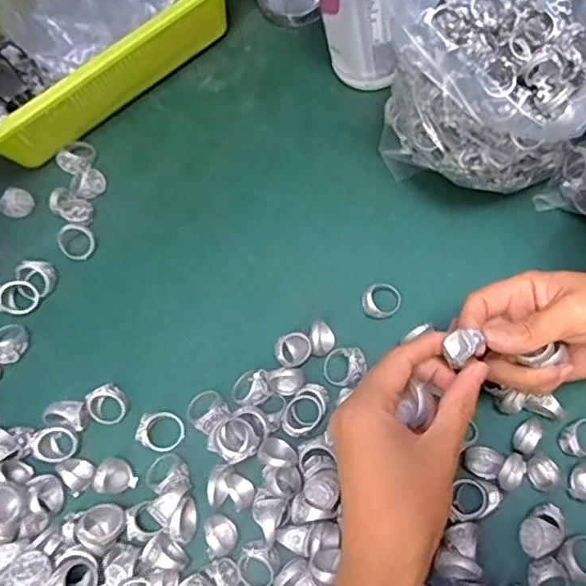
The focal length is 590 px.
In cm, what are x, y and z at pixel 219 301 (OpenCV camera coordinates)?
(-5.1, 0.7, 46.4)

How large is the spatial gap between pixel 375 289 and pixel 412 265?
0.039m

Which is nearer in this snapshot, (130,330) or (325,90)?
(130,330)

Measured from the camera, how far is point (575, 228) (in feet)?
1.397

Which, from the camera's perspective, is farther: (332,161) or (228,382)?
(332,161)

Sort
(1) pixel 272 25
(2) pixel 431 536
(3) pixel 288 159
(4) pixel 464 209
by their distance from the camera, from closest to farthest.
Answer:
1. (2) pixel 431 536
2. (4) pixel 464 209
3. (3) pixel 288 159
4. (1) pixel 272 25

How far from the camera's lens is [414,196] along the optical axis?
0.467 meters

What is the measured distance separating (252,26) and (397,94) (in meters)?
0.203

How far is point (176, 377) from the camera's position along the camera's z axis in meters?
0.447

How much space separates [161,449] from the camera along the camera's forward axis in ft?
1.383

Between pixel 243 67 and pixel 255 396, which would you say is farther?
pixel 243 67

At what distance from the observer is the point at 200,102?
0.545 meters

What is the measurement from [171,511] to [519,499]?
22.2cm

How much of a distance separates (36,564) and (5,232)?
26.7 cm

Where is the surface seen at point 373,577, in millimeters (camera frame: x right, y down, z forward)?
(37, 125, 251)

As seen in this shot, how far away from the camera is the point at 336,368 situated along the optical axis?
0.417 m

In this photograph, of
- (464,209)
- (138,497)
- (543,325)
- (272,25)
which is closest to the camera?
(543,325)

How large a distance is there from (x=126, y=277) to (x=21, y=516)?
0.179 meters

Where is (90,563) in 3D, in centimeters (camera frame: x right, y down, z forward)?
(-12.0, 16.9, 39.0)

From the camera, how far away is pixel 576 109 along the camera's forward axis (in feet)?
1.070

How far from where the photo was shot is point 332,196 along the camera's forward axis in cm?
48.2

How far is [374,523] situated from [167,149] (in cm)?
37.8

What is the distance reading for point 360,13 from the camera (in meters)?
0.440
